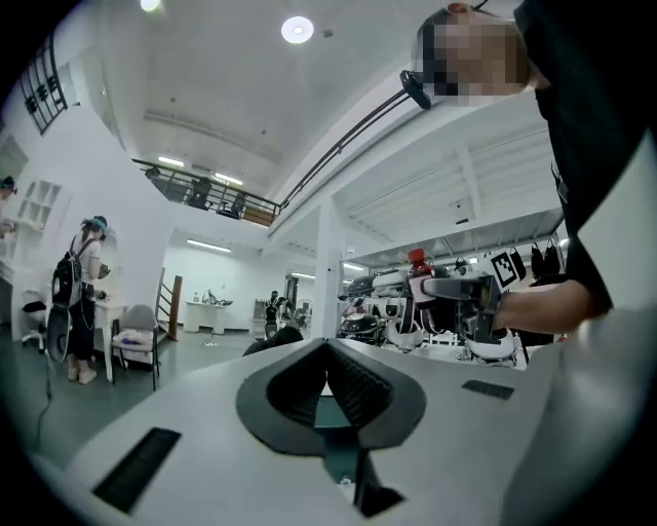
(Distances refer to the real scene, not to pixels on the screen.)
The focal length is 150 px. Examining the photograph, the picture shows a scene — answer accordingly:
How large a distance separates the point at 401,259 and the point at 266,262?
427.7cm

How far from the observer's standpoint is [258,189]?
6.208 m

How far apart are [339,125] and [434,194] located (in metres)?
2.666

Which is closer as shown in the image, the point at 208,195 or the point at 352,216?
the point at 352,216

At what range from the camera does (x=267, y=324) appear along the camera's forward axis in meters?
3.396

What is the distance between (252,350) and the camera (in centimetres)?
92.8

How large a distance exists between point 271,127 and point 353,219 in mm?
3829

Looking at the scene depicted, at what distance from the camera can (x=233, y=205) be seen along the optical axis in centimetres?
349.5

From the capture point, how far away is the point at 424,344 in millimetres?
999

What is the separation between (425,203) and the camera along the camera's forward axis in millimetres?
2037

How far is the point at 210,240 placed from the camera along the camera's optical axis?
149.64 inches

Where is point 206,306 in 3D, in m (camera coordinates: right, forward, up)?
(-3.059, 3.330, -1.114)

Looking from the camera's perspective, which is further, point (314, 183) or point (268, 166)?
point (268, 166)

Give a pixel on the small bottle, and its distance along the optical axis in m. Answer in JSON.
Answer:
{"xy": [417, 264], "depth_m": 0.211}

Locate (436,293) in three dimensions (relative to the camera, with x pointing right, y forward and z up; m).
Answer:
(0.147, 0.178, -0.040)

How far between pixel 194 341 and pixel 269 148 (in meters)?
5.753

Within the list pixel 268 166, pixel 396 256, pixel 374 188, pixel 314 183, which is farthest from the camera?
pixel 268 166

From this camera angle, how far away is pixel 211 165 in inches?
184.53
